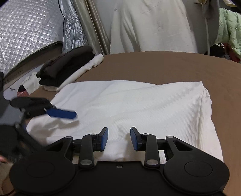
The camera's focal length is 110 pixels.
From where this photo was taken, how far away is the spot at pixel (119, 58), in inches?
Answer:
It's roughly 28.1in from the lens.
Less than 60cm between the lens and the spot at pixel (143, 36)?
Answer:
Nope
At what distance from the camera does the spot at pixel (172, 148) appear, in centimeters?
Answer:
That's 7.0cm.
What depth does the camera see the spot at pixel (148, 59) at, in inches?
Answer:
Estimated at 21.6in.
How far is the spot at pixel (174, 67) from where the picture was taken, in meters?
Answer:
The camera is 0.404m from the spot at pixel (174, 67).
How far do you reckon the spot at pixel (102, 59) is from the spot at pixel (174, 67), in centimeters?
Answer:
They're about 49.9cm apart.
